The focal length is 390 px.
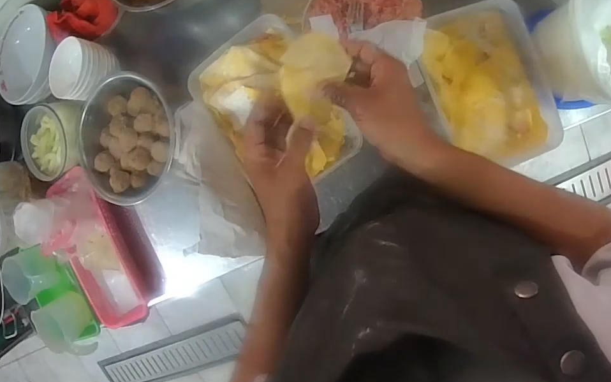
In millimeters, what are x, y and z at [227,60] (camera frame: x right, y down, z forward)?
(-122, -186, 547)

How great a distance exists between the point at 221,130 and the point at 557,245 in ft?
1.52

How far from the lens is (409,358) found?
21.4 cm

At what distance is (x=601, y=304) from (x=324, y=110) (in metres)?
0.32

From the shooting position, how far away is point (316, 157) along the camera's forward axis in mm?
566

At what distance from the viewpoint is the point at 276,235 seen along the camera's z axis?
39.3 cm

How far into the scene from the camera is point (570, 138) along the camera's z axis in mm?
1353

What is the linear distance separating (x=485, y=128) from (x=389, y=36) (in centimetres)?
19.6

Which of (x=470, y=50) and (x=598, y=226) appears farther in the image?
(x=470, y=50)

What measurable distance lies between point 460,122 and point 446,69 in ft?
0.26

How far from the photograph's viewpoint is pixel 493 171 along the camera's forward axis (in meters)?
0.34

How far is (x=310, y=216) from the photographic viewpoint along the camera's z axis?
0.40 metres

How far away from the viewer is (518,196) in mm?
330

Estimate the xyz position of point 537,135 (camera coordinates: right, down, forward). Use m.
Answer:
(0.342, -0.087, 0.507)

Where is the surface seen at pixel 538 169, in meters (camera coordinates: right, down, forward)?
(0.920, -0.093, 1.365)

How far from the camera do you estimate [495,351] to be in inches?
6.50

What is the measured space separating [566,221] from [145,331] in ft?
6.99

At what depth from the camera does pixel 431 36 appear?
50.4 cm

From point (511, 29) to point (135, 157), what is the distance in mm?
599
